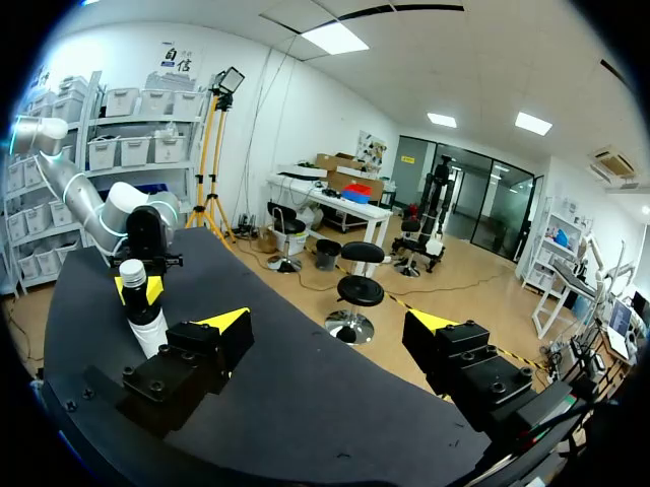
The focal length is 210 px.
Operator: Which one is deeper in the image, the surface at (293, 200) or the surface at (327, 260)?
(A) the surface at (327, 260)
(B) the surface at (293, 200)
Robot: B
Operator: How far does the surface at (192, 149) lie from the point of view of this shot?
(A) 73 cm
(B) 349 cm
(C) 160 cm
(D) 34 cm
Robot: C
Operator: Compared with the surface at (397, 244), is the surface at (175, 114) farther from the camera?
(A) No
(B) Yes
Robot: A
